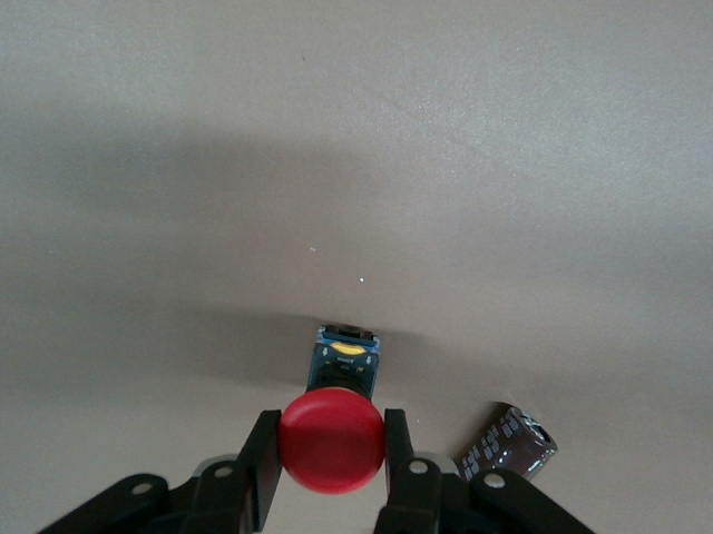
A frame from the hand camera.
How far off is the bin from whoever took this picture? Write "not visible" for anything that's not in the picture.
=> not visible
Do you have the glossy capacitor in sight?
=> Yes
